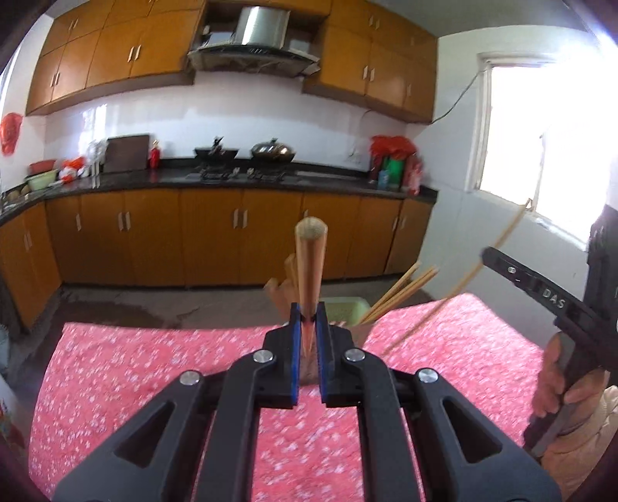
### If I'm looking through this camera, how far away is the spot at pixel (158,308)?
about 1.29 m

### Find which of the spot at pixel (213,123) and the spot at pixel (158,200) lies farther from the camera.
the spot at pixel (213,123)

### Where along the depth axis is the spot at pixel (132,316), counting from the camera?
about 1.15 m

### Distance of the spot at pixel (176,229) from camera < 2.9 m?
yes

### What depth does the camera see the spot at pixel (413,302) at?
about 1.76 m

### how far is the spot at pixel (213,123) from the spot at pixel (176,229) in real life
about 0.91 m

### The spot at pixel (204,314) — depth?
about 1.34 m

